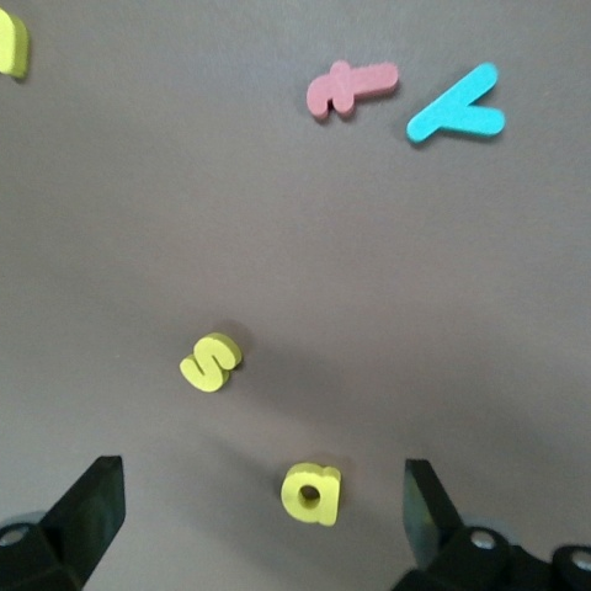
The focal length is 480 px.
Left of the end effector or right of it, where's the yellow letter near 317,507?
=> right
How far to go forward till I'm level with the yellow letter near 317,507 in centimeters?
=> 3.7 cm
Work out whether, in its camera frame, the gripper shifts up or down to point straight at the yellow letter near 317,507.
=> down
